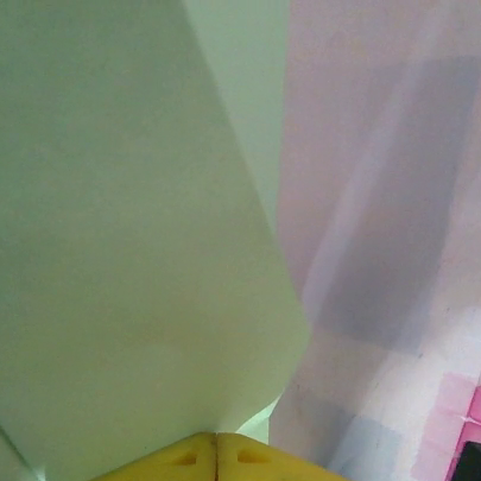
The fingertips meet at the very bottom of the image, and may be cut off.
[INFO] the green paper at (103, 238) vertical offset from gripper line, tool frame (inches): up: 2.0
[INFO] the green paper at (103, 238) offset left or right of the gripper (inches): left: 0.6
